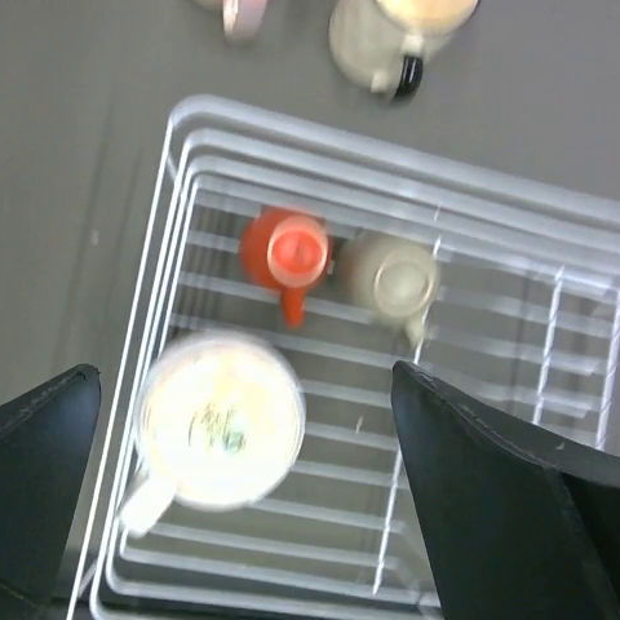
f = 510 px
[request] Tapping the handle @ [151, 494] on its right edge sends it which way, toward the centre or away from the centre of the image?
A) toward the centre B) away from the centre
[reply] B) away from the centre
[request] Which side edge, left or right, would the handle leave the frame through if it took the shortest horizontal path out?
A) left B) right
[reply] A) left
